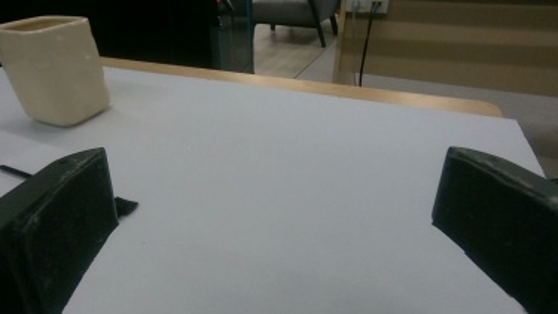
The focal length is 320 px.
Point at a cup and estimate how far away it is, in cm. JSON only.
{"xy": [43, 45], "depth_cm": 32.5}
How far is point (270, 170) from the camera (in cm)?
29.6
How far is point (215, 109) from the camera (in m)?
0.412
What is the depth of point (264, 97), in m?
0.437
